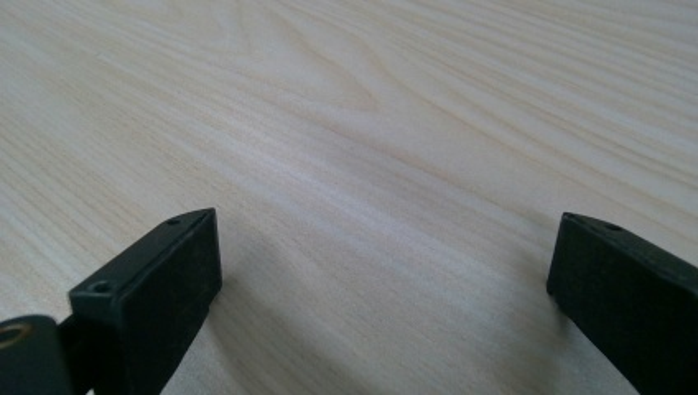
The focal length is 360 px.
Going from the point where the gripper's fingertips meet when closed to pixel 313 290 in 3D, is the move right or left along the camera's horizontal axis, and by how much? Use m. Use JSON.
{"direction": "left", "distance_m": 0.018}

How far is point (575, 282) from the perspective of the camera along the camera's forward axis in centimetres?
7.6

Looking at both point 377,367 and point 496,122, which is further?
point 496,122

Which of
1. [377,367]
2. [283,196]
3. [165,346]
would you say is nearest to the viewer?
[165,346]

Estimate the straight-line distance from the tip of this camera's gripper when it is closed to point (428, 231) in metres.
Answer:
0.017

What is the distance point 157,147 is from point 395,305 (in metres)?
0.093

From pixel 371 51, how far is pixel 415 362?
0.367 ft

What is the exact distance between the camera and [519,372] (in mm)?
89

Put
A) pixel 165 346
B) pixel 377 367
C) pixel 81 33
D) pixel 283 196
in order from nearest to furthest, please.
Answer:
pixel 165 346, pixel 377 367, pixel 283 196, pixel 81 33

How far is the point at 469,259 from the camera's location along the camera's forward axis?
0.335 ft

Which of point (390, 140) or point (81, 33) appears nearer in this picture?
point (390, 140)

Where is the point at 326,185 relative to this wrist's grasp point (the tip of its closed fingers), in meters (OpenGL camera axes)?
(-0.016, 0.010, -0.001)

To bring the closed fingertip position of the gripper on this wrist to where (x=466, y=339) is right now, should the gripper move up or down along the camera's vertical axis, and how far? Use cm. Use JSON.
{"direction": "down", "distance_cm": 3.0}

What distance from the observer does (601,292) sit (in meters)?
0.070

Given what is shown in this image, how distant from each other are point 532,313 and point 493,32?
0.367ft

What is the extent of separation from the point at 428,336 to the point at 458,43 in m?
0.113

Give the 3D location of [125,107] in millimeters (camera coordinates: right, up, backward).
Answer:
(-80, 32, -128)

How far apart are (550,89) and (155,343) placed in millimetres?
144

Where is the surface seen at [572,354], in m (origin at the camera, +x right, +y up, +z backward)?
(0.057, -0.040, -0.091)

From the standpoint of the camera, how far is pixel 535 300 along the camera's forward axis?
0.097 metres

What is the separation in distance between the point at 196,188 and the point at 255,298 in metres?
0.041

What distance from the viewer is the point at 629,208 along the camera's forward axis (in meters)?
0.110

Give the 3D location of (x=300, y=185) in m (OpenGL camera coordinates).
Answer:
(-0.015, 0.004, -0.113)

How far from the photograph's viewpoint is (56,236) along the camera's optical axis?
106mm

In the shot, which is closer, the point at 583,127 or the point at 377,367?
the point at 377,367

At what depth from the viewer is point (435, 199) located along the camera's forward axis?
0.111 m

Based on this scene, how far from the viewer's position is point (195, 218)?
76 millimetres
